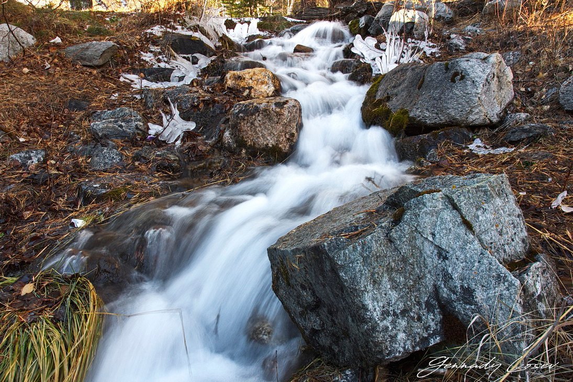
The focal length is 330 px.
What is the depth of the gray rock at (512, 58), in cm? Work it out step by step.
Opposite edges: (501, 54), (521, 54)
Physical span ~ 34.3 cm
Span in pixels = 521 - 501 = 20 px
Depth = focal length * physical span / span in pixels = 330 * 34.3 / 20 = 565.9 cm
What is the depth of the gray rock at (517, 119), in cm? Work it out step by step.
Opposite edges: (501, 123), (530, 115)
Physical span ~ 37.0 cm
Span in pixels = sqrt((530 - 501)**2 + (123 - 115)**2) = 30 px
Depth = focal length * physical span / span in pixels = 330 * 37.0 / 30 = 407.0 cm
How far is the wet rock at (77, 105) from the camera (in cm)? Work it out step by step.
Opposite edges: (67, 105), (88, 105)
Physical span ~ 34.0 cm
Span in pixels = 88 - 67 = 21 px
Depth = focal length * physical span / span in pixels = 330 * 34.0 / 21 = 534.3 cm
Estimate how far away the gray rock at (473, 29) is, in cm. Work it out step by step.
Opposite edges: (462, 30), (480, 24)
Physical span ~ 42.4 cm
Span in pixels = sqrt((480 - 462)**2 + (30 - 24)**2) = 19 px
Depth = focal length * physical span / span in pixels = 330 * 42.4 / 19 = 736.4 cm
